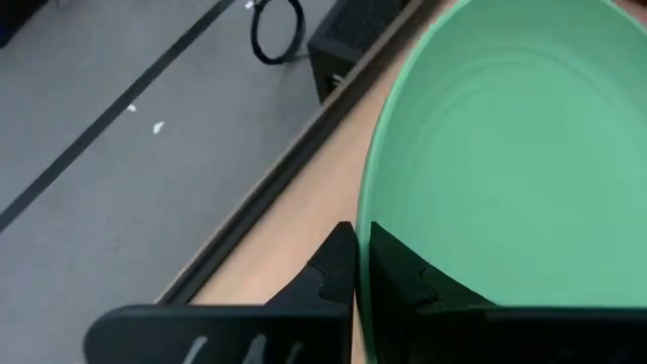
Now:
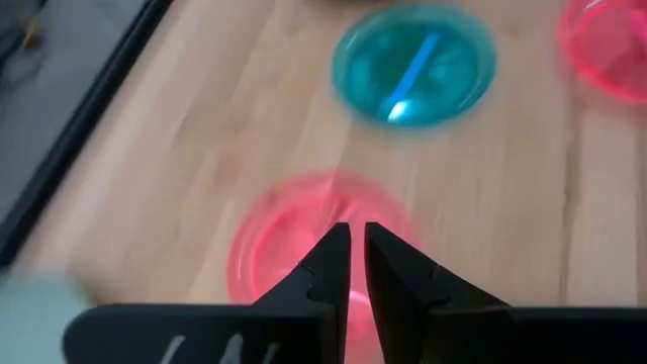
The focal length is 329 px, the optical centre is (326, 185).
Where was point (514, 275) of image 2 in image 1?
out of view
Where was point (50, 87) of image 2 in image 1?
out of view
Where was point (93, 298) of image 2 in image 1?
out of view
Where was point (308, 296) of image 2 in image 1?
on the gripper
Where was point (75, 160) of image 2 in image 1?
[219, 266]
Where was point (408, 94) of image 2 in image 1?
out of view
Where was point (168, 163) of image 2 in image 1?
hidden
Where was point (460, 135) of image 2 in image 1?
out of view
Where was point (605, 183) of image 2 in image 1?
out of view
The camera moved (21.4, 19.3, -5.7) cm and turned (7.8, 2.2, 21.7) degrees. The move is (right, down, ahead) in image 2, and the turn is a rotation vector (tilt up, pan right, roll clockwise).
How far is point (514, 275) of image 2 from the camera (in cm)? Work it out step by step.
Same point in image 1: out of view, so can't triangulate
Estimated depth ≈ 24.3 cm
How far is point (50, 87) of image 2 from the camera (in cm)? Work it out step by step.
Same point in image 1: out of view, so can't triangulate
Estimated depth ≈ 178.5 cm
